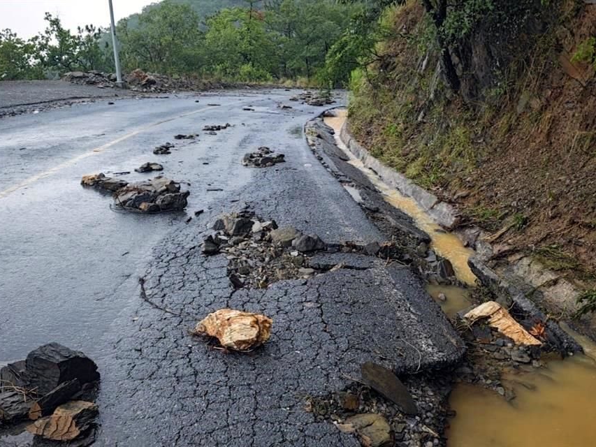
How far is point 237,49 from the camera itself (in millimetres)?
47198

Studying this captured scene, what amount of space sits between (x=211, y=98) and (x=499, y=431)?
804 inches

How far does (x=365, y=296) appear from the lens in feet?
11.9

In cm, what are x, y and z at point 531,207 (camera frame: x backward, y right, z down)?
(-531, 258, -18)

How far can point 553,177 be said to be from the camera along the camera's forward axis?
537 cm

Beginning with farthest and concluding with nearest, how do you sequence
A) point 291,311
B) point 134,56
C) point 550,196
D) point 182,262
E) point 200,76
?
point 134,56 > point 200,76 > point 550,196 > point 182,262 > point 291,311

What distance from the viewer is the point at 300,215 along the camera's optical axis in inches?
213

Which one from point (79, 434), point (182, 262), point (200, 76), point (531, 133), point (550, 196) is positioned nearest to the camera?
point (79, 434)

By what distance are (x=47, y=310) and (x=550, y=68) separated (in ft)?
20.8

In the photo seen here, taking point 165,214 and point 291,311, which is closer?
point 291,311

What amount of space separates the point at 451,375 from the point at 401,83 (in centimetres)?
926

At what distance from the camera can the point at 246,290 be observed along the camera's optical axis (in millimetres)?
3698

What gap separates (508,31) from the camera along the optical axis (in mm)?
6900

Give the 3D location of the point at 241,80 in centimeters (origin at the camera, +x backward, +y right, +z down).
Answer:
(-3673, -429, -1083)

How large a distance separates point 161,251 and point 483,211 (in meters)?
3.76

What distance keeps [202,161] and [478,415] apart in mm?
6414

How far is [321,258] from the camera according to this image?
430 cm

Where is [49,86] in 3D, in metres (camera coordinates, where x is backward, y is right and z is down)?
(-19.98, -10.19, -5.62)

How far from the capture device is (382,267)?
4.19m

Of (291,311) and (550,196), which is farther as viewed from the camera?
(550,196)

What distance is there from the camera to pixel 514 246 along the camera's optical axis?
484 centimetres

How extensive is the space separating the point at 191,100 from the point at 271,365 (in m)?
18.1

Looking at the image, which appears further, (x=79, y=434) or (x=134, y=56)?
(x=134, y=56)
